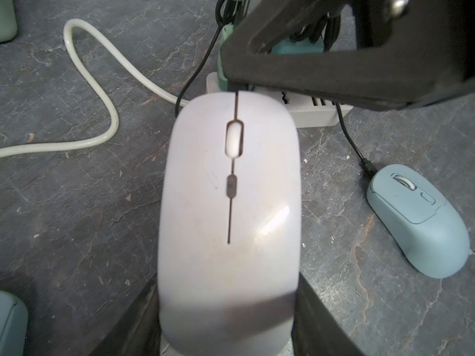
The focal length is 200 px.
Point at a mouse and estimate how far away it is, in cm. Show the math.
Position in the image: (229, 251)
Edge pixels: (159, 224), (300, 226)
Apparent size = sqrt((300 - 159)^2 + (226 - 224)^2) = 141 px
Actual size: about 5.7 cm
Distance from the camera = focal length * actual size / apparent size = 200 * 5.7 / 141 = 8.1 cm
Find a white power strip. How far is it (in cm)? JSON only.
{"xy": [309, 115], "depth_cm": 21.3}
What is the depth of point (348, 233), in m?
0.201
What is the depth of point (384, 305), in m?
0.183
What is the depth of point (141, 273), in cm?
16.8
